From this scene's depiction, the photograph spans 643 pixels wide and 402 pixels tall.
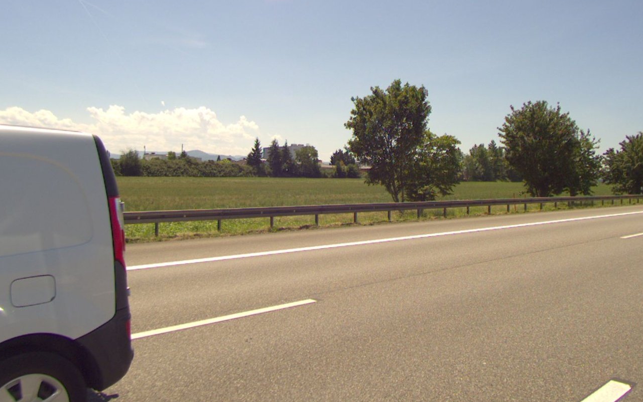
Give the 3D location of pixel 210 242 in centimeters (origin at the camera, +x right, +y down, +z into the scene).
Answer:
(-273, 99, 1210)

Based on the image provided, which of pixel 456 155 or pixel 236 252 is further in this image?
pixel 456 155

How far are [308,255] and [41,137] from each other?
7759 millimetres

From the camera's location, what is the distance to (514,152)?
40.7 metres

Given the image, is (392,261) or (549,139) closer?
(392,261)

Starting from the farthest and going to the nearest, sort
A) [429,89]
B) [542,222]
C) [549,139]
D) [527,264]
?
[549,139], [429,89], [542,222], [527,264]

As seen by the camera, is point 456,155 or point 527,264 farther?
point 456,155

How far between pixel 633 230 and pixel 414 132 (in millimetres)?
13453

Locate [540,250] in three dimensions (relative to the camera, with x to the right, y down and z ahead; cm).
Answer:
(475, 103, 1115)

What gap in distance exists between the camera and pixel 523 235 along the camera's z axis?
14254 mm

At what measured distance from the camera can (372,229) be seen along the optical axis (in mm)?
15592

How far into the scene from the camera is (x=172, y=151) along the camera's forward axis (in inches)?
126

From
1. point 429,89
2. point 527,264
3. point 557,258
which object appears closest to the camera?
point 527,264

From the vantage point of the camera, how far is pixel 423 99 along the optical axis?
2806 cm

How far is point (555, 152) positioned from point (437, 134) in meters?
14.1

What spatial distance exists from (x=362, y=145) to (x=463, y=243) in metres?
17.0

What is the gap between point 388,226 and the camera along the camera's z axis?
16.7m

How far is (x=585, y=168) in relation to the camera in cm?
4447

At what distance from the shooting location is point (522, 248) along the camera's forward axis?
11.5m

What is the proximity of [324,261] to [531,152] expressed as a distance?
35.9 metres

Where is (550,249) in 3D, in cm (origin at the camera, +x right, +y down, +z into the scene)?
(498, 102, 1119)

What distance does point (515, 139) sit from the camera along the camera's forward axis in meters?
41.3

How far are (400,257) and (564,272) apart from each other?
9.54ft
